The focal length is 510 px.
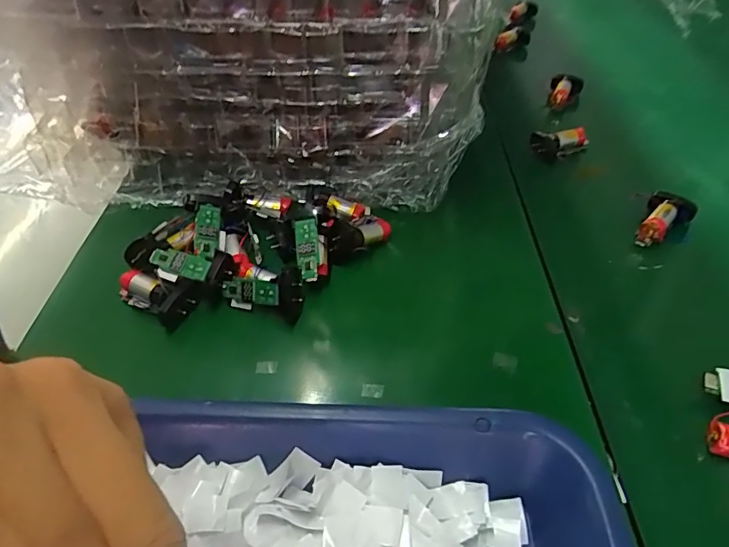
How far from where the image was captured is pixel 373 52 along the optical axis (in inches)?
12.31

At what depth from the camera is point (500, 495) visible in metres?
0.240

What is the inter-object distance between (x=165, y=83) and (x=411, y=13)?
0.173m

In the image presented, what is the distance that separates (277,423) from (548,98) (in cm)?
48.0

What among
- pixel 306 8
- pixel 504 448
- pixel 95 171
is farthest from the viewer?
pixel 95 171

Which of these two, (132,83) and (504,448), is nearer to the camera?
(504,448)

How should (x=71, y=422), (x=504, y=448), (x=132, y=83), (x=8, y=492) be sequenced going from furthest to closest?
(x=132, y=83), (x=504, y=448), (x=71, y=422), (x=8, y=492)

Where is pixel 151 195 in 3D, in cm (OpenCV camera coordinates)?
(-17.3, -6.3, 40.9)

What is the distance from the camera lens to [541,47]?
761 mm

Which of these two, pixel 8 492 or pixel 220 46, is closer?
pixel 8 492

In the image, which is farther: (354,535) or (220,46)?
(220,46)

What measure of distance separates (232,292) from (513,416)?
0.189 meters

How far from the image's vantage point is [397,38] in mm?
288

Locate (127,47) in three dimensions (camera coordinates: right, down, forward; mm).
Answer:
(-143, -136, 305)

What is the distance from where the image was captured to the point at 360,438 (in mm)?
240

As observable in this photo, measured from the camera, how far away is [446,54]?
0.295 m

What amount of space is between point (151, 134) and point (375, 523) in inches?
12.79

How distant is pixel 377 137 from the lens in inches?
14.78

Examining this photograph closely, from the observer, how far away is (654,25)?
706mm

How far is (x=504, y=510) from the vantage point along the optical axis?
23.5 centimetres

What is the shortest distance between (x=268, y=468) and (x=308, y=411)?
0.033 metres

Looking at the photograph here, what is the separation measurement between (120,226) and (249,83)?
16.5 cm

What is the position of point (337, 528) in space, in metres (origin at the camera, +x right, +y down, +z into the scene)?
(-0.012, 0.112, 0.223)
